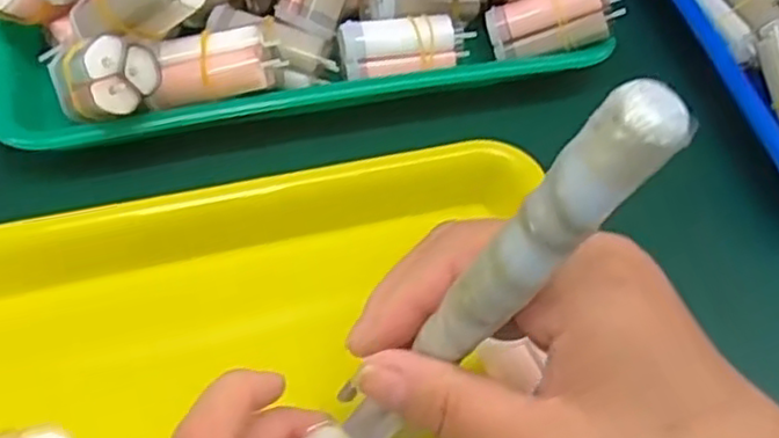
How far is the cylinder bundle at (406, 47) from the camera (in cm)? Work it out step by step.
Edge pixels: (338, 46), (476, 35)
Actual size ≈ 7.5 cm
Size in the image = √((476 − 338)² + (46 − 35)²) = 138 px
Focal length ≈ 780 px
Depth = focal length × actual size / size in the image = 780 × 7.5 / 138 = 42.4 cm
